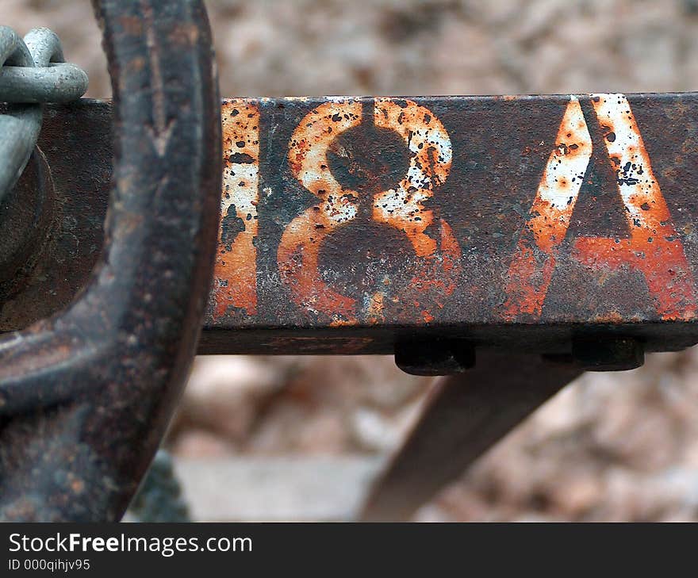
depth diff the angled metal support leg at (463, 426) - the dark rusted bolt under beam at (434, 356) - 13 cm
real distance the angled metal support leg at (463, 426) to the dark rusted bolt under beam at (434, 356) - 13 cm
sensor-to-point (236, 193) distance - 27 cm
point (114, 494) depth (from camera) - 20 cm
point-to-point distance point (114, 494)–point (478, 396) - 20 cm
